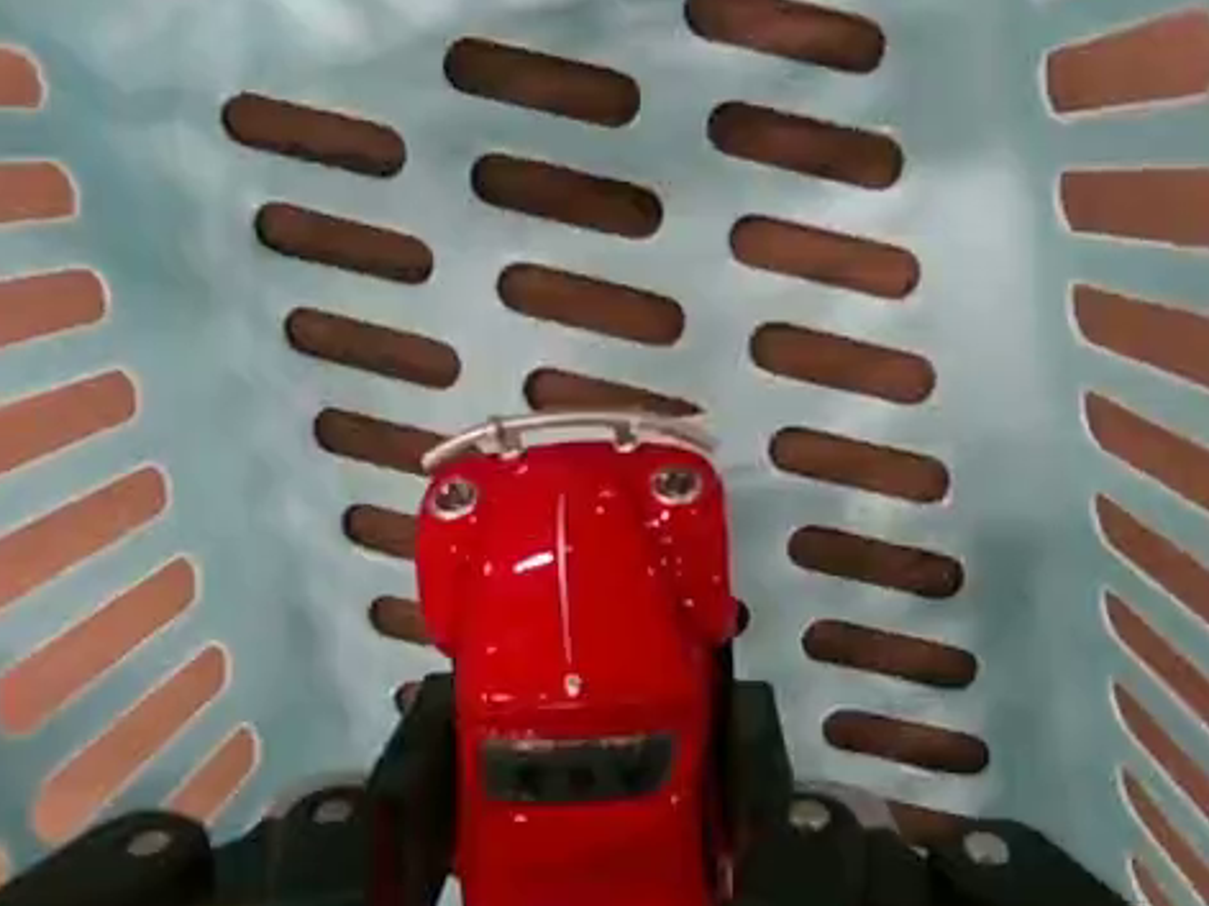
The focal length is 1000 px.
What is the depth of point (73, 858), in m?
0.099
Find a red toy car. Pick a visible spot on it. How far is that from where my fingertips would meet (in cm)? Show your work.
Where the fingertips would meet: at (602, 727), depth: about 15.6 cm
Red toy car: at (575, 556), depth: about 13.3 cm
Ahead = object depth - fingertip depth = 13.3 - 15.6 = -2.3 cm
Right of the fingertips: about -0.2 cm
Down from the fingertips: about -3.0 cm
Distance = sqrt(ahead^2 + right^2 + down^2) = sqrt((-2.3)^2 + (-0.2)^2 + (-3.0)^2) = 3.8 cm
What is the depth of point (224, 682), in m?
0.200
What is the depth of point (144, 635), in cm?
18.1
